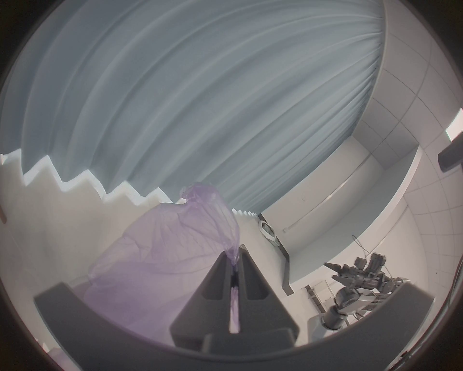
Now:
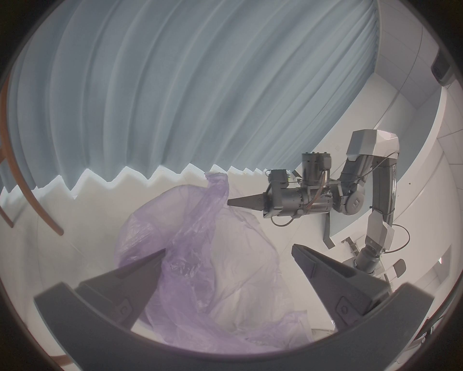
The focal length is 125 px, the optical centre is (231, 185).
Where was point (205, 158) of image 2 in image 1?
[177, 187]
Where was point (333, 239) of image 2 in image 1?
[292, 286]
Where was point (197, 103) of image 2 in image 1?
[188, 129]
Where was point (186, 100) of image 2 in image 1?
[177, 122]
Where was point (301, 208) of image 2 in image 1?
moved
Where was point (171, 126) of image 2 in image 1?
[152, 143]
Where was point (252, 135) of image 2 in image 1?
[231, 176]
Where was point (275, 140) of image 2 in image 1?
[250, 184]
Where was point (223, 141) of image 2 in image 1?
[201, 175]
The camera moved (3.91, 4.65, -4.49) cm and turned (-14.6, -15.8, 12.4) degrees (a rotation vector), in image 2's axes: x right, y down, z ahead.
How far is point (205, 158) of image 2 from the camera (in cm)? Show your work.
In image 1: (177, 187)
Lens distortion: small
Corrected for the turn = (177, 187) rotated by (14.6, 15.8, -12.4) degrees = (212, 163)
Parallax in x = 212 - 205 = 7 px, too small to triangulate
Depth ≈ 78.0 cm
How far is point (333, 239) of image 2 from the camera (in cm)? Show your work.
In image 1: (292, 286)
Lens distortion: too large to triangulate
Depth ≈ 110.4 cm
